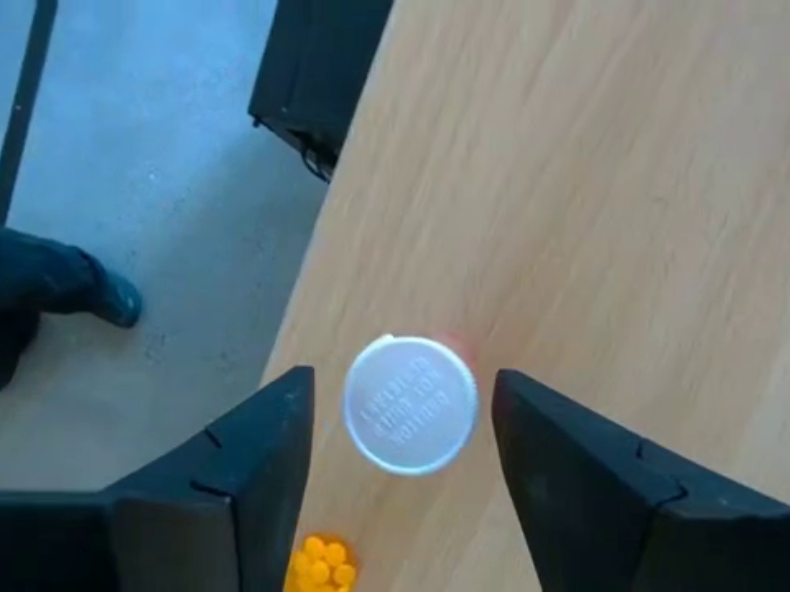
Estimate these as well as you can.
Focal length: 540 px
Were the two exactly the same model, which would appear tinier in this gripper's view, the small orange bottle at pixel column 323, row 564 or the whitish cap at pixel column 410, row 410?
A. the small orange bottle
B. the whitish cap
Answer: A. the small orange bottle
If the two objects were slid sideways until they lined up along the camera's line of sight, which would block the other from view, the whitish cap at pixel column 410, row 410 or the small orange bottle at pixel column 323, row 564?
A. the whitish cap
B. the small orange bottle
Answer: A. the whitish cap
